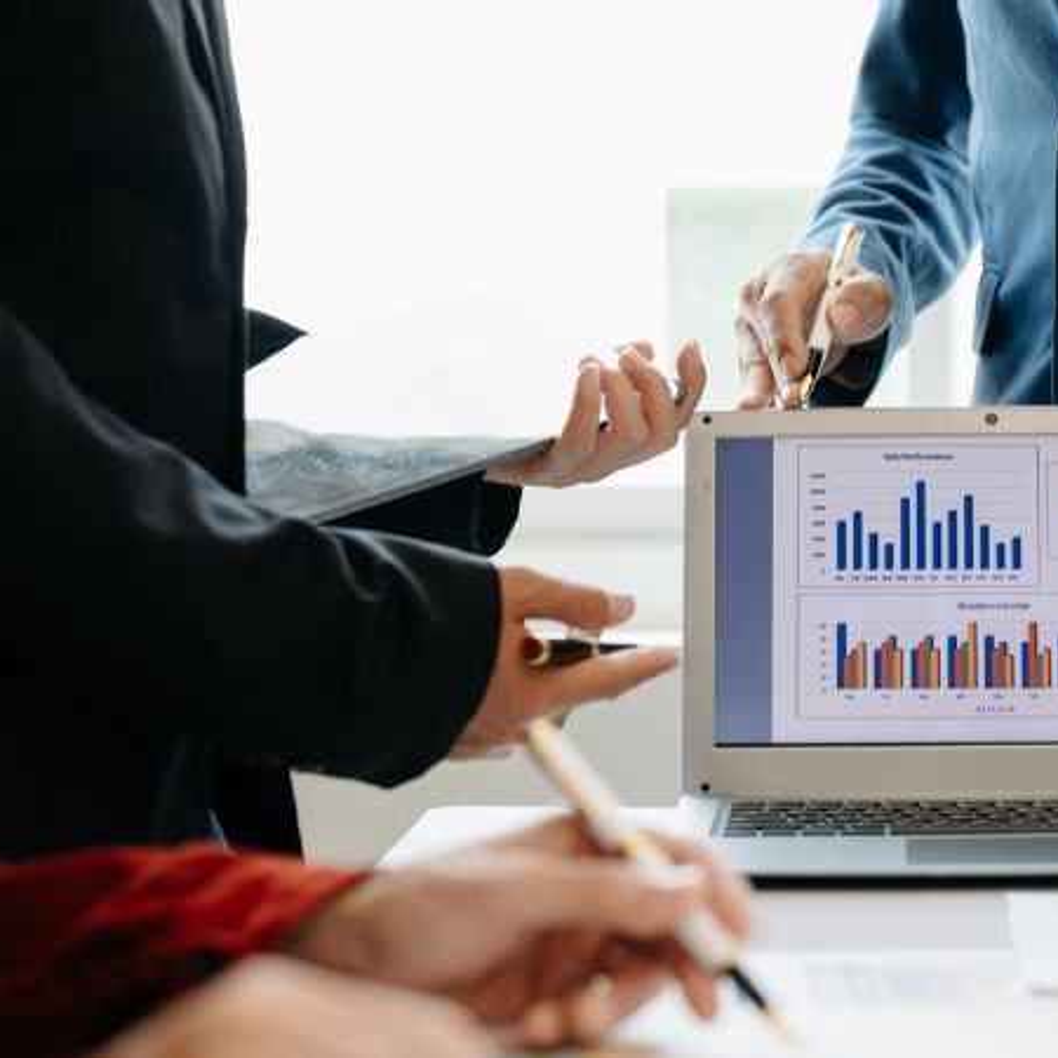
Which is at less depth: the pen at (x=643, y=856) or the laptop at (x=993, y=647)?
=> The pen
